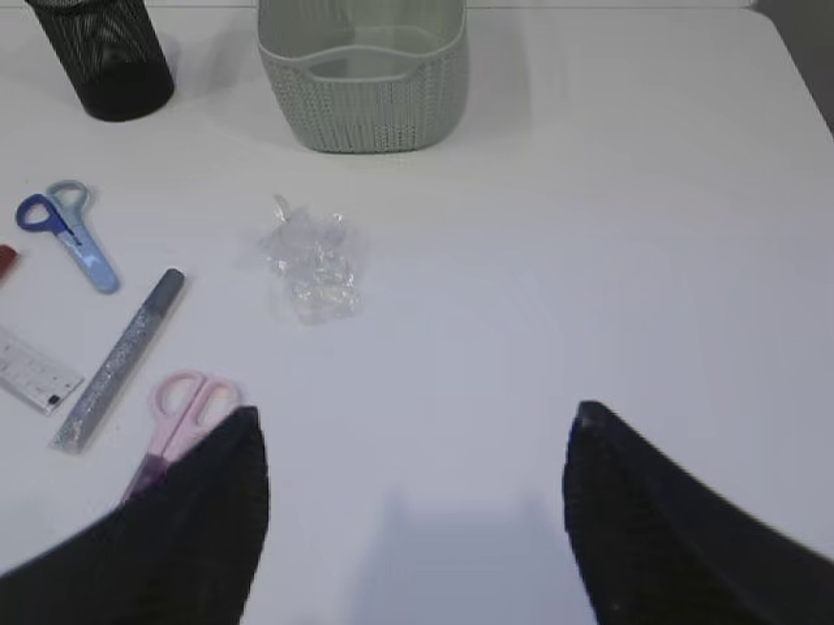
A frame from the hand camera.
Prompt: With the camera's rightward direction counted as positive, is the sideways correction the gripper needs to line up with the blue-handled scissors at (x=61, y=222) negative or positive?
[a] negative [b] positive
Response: [a]

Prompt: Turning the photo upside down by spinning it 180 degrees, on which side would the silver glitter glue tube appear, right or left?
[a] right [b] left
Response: [a]

